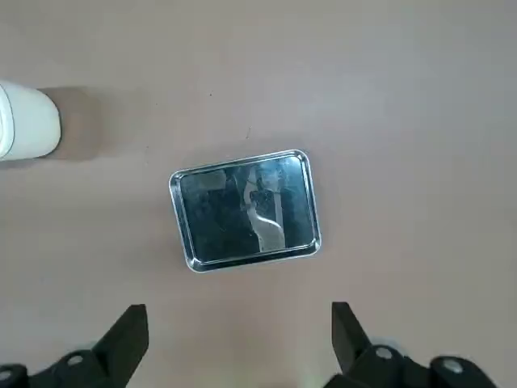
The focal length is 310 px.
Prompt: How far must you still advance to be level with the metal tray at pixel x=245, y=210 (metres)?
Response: 0.446m

